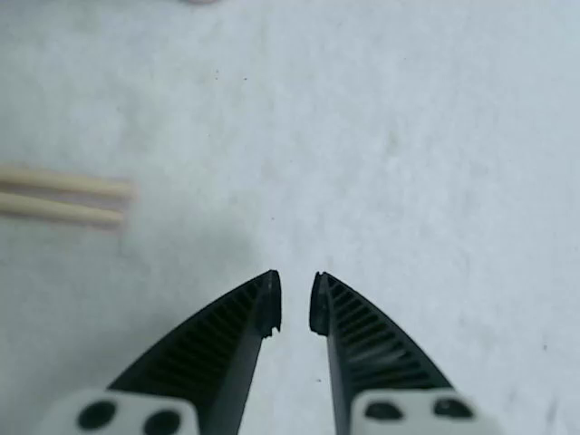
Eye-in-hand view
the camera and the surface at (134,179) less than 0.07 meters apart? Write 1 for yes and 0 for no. 0
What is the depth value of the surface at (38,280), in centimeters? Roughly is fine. The surface at (38,280) sits about 12 centimeters away.
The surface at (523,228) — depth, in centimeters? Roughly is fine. About 19 centimeters.
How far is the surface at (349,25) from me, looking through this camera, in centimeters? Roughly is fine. The depth is 18 centimeters.
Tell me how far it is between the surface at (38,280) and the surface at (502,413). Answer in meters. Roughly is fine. They're about 0.18 meters apart.
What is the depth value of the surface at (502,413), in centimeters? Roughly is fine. Around 17 centimeters.
